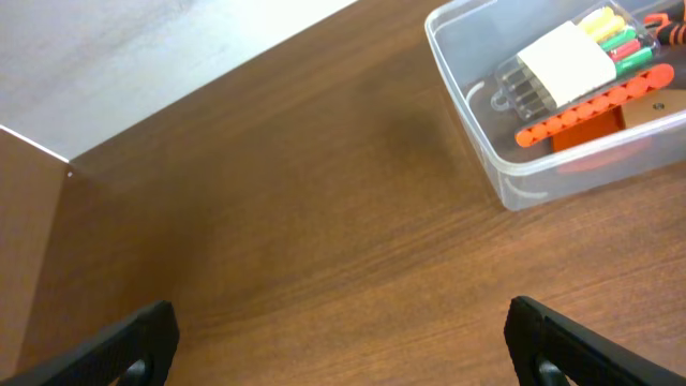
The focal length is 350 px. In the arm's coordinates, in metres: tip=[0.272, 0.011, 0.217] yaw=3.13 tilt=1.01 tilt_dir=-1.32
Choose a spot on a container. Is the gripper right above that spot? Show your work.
Container: pixel (479, 30)
Spot straight below the gripper: (450, 360)
Gap right in the picture: about 0.075 m
Gap up in the picture: about 0.283 m
Picture right, in the arm's axes = (cos(yaw), sin(yaw)) = (cos(3.13), sin(3.13)) = (-1.000, 0.012)
Picture up, in the arm's axes = (-sin(yaw), cos(yaw)) = (-0.012, -1.000)
Move = gap right * picture right + gap up * picture up = 0.075 * (-1.000, 0.012) + 0.283 * (-0.012, -1.000) = (-0.078, -0.282) m
Target = tip + move = (0.272, 0.011) + (-0.078, -0.282) = (0.194, -0.271) m
Distance to move = sqrt((-0.078)^2 + (-0.282)^2) = 0.293 m
Lined up (within 0.02 m)? 0.293 >= 0.02, so no
